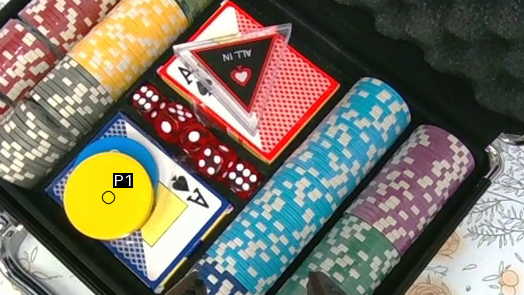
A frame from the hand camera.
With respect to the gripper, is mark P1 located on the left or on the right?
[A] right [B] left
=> B
